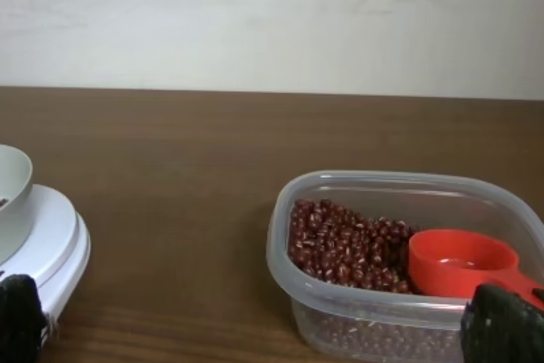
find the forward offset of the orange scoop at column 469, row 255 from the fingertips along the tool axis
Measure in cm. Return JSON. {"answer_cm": 14.9}
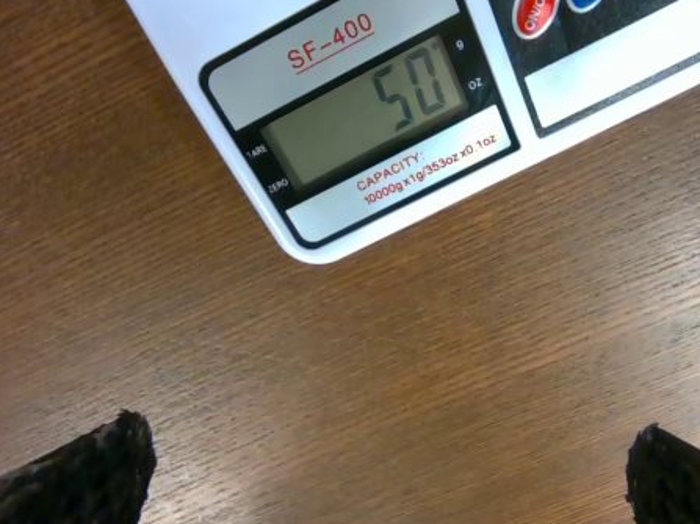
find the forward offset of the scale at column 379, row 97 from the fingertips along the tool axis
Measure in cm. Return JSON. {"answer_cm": 6.9}
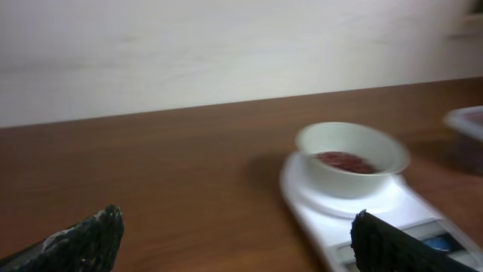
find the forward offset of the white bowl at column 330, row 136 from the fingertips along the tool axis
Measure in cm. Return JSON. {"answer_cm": 24.9}
